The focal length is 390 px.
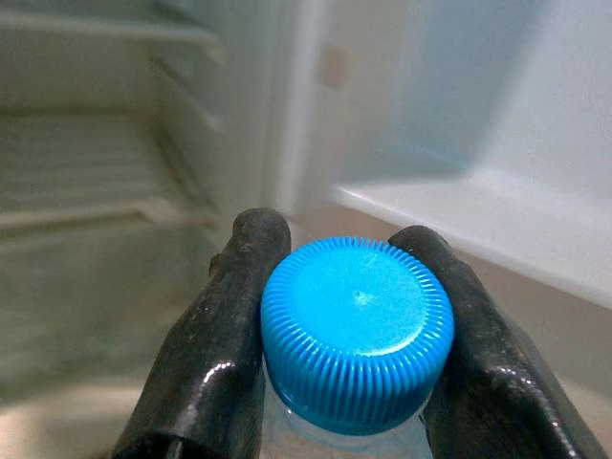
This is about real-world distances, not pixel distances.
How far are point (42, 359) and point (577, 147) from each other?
517 mm

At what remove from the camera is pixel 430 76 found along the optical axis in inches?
7.77

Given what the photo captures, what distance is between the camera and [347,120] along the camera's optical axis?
7.23 inches

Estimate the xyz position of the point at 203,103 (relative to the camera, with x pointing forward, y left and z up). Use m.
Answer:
(0.391, 0.104, 0.123)

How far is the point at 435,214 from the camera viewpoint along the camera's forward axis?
17.7cm

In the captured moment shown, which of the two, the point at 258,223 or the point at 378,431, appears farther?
the point at 258,223

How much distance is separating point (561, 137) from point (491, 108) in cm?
3.5

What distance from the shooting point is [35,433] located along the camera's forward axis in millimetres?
407

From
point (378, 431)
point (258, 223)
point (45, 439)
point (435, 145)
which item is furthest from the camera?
point (45, 439)

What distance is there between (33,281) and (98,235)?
0.076 meters

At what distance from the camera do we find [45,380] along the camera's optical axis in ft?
1.427

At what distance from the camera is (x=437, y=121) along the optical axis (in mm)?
203

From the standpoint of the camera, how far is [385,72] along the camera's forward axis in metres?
0.187

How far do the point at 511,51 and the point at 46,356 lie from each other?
50.5cm

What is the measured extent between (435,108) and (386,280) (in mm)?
160

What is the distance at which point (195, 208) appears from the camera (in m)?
0.408

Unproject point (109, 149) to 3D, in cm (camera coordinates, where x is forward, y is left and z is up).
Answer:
(44.1, 22.6, 8.6)

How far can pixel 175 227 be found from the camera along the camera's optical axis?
40.3cm

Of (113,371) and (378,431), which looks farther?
(113,371)

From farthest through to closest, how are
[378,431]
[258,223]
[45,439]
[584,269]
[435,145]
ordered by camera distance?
[45,439] > [435,145] > [584,269] > [258,223] > [378,431]

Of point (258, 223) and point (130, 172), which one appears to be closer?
point (258, 223)

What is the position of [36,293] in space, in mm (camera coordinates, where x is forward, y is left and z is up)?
(374, 264, -68)

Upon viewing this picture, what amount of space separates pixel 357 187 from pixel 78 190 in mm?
304
